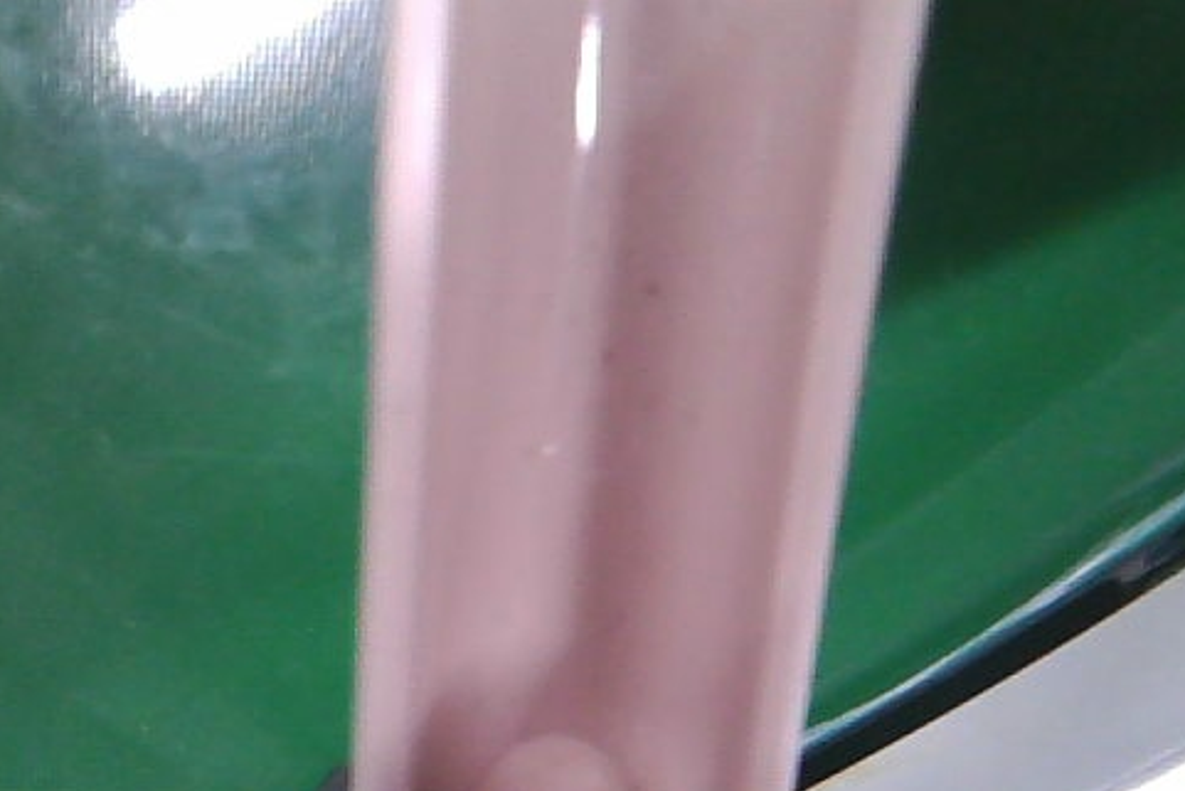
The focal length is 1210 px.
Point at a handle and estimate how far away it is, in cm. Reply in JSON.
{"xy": [619, 491], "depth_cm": 8.8}
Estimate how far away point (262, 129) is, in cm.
16.8
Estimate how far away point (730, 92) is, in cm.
8.2
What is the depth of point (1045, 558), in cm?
20.0
